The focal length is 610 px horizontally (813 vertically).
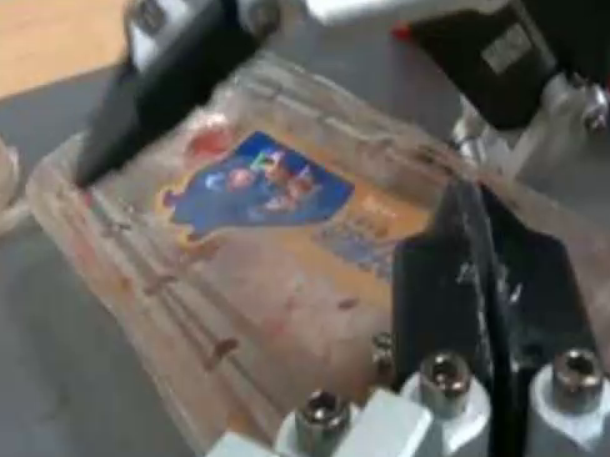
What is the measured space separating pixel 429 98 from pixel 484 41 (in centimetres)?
19.3

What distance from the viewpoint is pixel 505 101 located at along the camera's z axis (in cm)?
15.7

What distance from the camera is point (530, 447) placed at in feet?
0.281

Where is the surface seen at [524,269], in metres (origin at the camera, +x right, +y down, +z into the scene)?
(0.041, 0.006, 0.107)

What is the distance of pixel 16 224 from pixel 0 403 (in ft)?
0.293

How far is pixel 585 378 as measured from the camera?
81 millimetres

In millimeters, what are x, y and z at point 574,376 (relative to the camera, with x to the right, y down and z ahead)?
(38, 16, 82)

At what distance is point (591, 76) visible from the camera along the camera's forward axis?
0.148 m

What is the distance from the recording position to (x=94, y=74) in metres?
0.418

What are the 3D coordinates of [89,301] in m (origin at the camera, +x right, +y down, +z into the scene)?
(-0.075, 0.020, 0.234)

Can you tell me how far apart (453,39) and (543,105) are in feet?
0.109

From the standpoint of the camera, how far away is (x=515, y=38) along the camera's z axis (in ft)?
0.461

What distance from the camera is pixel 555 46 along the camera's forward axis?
14.2cm

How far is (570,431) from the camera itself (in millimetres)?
79

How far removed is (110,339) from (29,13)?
1.343 feet

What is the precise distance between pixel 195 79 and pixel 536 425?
8.4 cm

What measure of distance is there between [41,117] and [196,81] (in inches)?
10.64

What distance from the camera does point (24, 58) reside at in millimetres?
464
